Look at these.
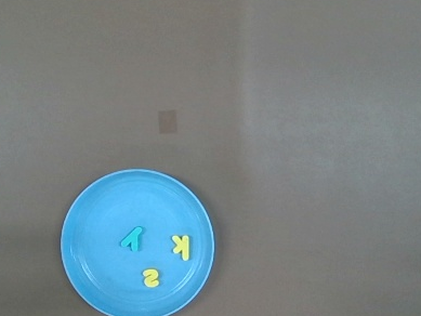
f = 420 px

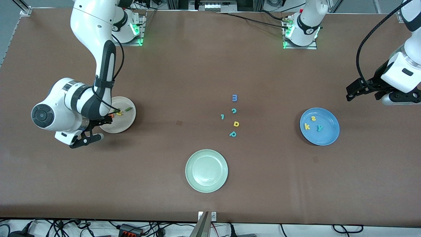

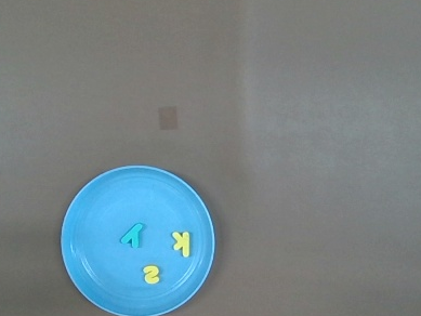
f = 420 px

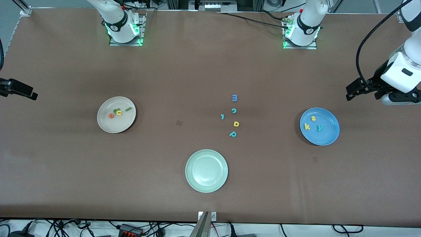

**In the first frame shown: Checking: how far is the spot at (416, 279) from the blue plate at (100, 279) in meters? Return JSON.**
{"result_m": 0.425}

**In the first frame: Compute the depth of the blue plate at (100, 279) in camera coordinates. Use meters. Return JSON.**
{"result_m": 0.539}

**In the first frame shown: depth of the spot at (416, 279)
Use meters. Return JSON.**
{"result_m": 0.572}

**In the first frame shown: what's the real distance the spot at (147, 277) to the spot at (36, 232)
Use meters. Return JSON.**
{"result_m": 0.163}

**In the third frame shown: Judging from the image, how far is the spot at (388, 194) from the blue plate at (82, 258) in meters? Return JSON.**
{"result_m": 0.414}

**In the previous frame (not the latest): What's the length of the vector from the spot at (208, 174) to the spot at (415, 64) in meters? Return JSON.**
{"result_m": 0.306}

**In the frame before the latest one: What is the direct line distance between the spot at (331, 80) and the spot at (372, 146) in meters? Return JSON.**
{"result_m": 0.103}

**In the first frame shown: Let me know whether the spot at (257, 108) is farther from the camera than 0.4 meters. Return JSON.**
{"result": true}

